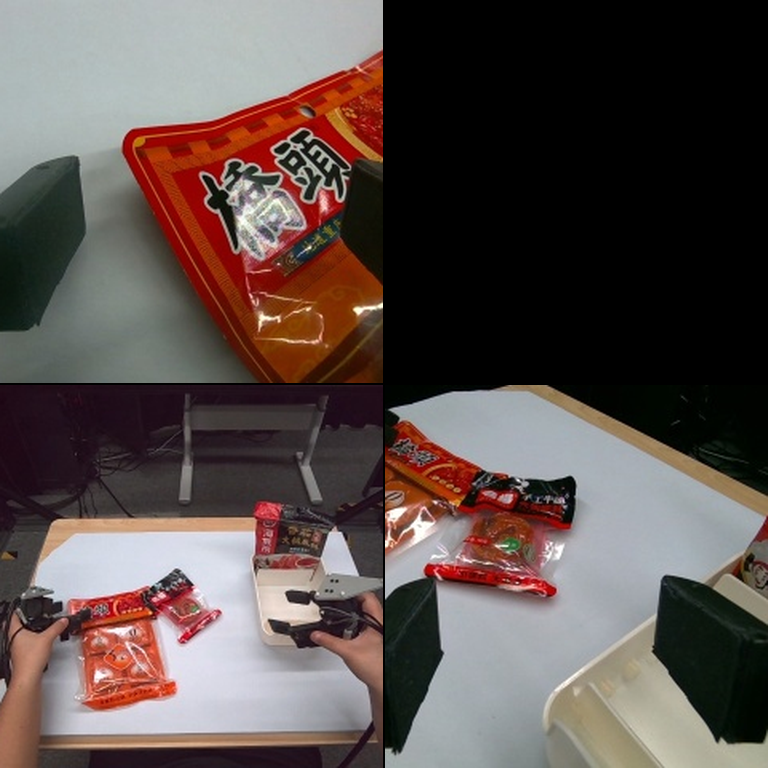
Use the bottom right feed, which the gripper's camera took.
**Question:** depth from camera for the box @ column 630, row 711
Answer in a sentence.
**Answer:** Along the camera's viewing axis, the box @ column 630, row 711 is 24cm out.

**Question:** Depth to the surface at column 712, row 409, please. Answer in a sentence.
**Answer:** Along the camera's viewing axis, the surface at column 712, row 409 is 186cm out.

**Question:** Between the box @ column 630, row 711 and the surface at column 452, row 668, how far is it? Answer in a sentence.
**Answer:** Going straight from the surface at column 452, row 668 to the box @ column 630, row 711 covers 13cm.

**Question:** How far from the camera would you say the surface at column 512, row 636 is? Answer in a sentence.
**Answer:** The distance from the camera to the surface at column 512, row 636 is 27cm.

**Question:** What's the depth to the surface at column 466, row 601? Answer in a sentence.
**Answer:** The estimated depth of the surface at column 466, row 601 from the camera is 28cm.

